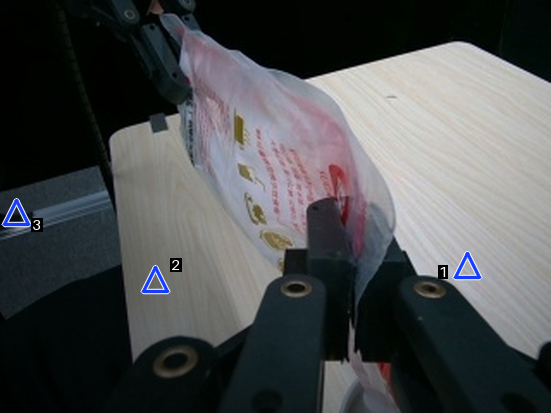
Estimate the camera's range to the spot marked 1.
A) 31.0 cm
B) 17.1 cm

A

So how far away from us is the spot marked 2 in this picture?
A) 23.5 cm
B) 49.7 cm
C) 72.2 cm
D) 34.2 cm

D

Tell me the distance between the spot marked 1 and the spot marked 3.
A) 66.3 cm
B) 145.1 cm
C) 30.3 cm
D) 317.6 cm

B

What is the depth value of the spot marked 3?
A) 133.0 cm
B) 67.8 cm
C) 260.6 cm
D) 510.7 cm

A

